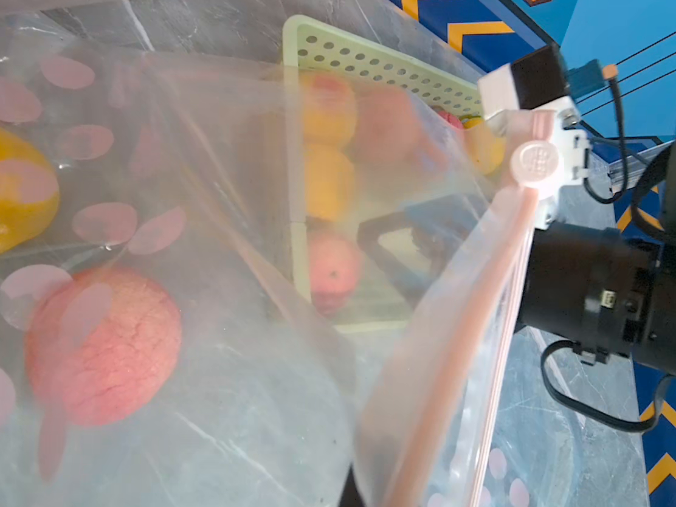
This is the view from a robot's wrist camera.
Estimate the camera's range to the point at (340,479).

33.3 cm

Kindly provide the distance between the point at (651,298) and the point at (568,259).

3.7 cm

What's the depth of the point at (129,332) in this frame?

26.8 cm

